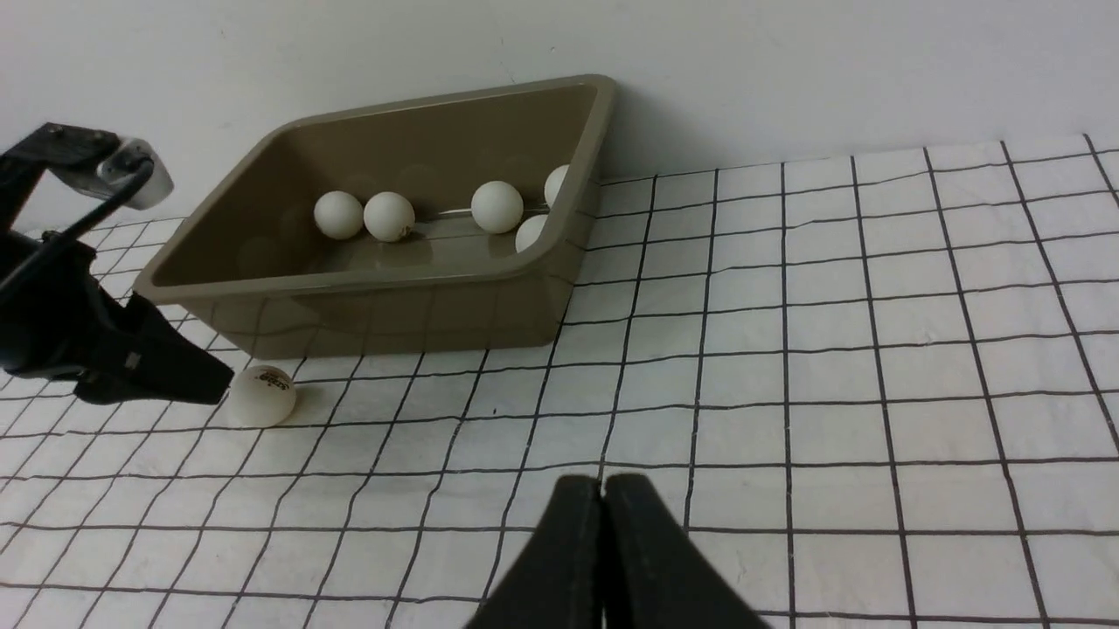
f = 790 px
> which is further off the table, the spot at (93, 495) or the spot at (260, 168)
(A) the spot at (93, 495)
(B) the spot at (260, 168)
(B)
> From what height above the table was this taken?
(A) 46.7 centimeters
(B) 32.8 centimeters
(B)
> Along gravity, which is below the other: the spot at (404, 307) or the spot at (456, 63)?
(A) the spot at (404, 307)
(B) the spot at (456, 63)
(A)
